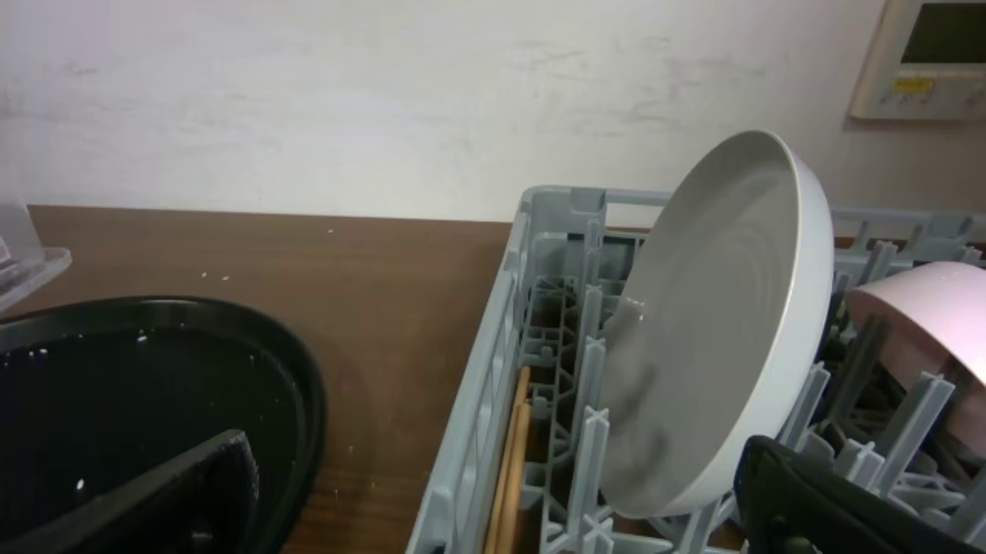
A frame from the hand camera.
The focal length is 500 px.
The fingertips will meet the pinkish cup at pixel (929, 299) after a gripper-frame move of 22.1 cm right, 4.3 cm down and 15.2 cm forward.
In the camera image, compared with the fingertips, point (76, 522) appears lower.
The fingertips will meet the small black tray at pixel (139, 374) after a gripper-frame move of 26.3 cm left, 15.0 cm down and 23.3 cm forward.
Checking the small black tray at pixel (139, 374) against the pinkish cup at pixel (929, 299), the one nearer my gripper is the pinkish cup.
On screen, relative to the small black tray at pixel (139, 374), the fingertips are lower.
